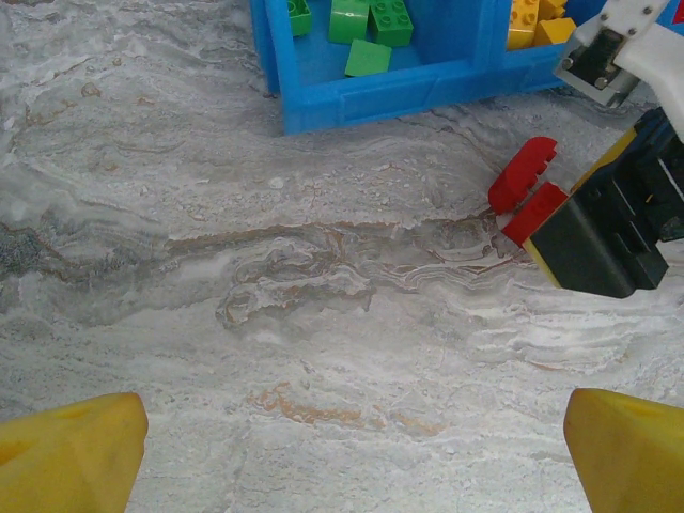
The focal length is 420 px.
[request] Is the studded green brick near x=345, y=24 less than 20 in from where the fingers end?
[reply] yes
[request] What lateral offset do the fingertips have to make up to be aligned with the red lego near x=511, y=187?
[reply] Roughly 11.4 cm right.
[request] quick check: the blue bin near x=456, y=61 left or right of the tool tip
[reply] Looks like right.
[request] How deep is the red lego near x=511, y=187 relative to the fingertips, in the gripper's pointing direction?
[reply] 22.4 cm from the fingertips.
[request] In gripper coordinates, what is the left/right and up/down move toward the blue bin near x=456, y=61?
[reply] To line the gripper up with the blue bin near x=456, y=61 in its own frame, it should move 7.5 cm right and 7.0 cm up.
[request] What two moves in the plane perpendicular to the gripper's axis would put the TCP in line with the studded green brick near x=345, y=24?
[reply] It's 0.6 cm left and 9.8 cm up in the gripper's frame.
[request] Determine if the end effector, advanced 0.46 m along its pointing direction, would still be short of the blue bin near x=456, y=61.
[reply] no
